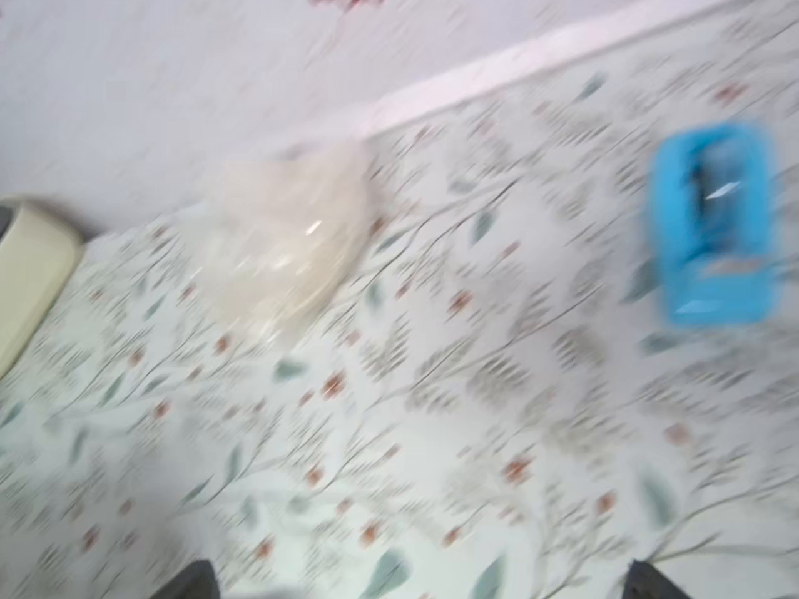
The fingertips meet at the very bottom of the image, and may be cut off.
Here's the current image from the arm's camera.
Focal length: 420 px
camera-to-blue tape dispenser at (711,170) distance (centimetres): 23
the blue tape dispenser at (711,170) lateral side vs the fingertips: right
the blue tape dispenser at (711,170) vert. offset from the gripper axis, wrist cam (centimetres; use signs: + is down): -7
